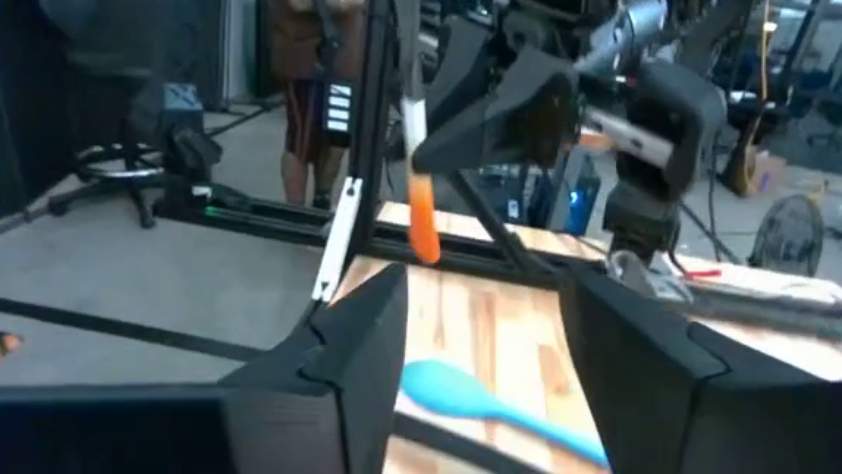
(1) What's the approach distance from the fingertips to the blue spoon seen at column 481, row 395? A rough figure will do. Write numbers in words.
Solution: Twenty-four centimetres
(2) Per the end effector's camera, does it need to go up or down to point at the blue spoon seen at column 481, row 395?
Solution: Down
